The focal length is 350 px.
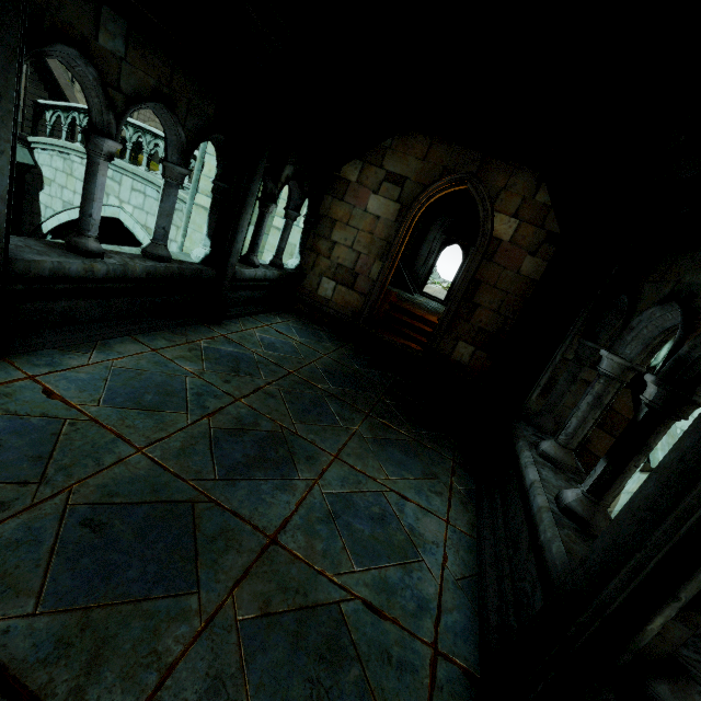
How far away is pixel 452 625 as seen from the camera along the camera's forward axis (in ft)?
8.66

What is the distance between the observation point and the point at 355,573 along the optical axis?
107 inches

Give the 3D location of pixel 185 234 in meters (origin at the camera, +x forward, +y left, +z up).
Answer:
(5.86, 2.76, 1.93)

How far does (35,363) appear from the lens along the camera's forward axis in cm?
349

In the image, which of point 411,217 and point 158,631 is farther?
point 411,217

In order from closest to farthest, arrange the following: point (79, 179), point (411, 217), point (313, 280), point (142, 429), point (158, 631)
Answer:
1. point (158, 631)
2. point (142, 429)
3. point (411, 217)
4. point (313, 280)
5. point (79, 179)

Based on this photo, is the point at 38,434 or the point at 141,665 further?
the point at 38,434

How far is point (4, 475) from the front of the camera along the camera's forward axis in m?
2.37

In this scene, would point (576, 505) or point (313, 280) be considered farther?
point (313, 280)

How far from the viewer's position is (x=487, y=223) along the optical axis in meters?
7.33

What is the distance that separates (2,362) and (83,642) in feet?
9.33

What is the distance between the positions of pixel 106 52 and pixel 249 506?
170 inches

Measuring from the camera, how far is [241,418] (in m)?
3.95

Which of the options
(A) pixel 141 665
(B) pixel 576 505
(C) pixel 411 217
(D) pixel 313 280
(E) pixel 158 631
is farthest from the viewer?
(D) pixel 313 280

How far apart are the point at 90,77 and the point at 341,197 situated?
560cm

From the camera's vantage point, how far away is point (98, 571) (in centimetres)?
208

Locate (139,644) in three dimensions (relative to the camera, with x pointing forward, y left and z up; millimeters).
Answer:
(1847, 1111, -1549)

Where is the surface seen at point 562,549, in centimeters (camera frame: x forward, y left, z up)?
(238, -144, -135)

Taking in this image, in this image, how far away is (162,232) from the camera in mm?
4730

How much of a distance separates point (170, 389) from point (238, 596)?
242 cm

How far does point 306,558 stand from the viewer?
8.80 feet

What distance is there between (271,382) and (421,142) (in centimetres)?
613

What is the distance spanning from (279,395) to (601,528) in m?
3.62
